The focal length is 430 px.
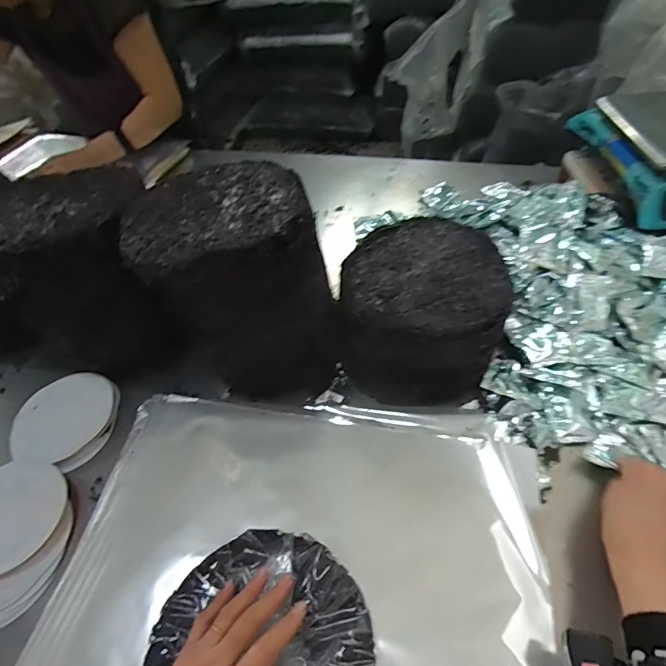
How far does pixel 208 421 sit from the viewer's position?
1.808 feet

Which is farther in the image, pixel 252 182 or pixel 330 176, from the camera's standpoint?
pixel 330 176

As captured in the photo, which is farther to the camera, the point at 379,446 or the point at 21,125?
the point at 21,125

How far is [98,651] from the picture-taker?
15.84 inches

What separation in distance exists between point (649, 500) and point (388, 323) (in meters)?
0.294

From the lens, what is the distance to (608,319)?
1.906ft

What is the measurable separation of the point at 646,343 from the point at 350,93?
2.341 m

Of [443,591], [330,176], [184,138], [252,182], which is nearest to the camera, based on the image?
[443,591]

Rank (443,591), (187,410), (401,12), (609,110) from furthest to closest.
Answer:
1. (401,12)
2. (609,110)
3. (187,410)
4. (443,591)

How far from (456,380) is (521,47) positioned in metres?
1.418

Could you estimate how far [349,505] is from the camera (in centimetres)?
47.1

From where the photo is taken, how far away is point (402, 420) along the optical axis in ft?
1.765

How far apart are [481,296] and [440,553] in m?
0.284

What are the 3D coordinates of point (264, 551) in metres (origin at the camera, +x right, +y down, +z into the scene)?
(-0.069, 0.220, 0.432)

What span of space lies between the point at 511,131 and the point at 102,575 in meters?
1.612

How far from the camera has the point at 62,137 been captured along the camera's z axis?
1212 mm

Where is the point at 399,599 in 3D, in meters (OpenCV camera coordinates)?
(0.063, 0.253, 0.407)

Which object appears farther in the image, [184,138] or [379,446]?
[184,138]

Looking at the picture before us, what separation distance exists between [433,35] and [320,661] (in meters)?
1.800

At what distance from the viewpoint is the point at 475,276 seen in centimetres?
51.6

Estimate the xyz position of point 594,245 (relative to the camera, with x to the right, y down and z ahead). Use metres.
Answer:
(0.384, -0.129, 0.631)

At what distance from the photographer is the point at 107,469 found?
54.2 cm

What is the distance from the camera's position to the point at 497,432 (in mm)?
507
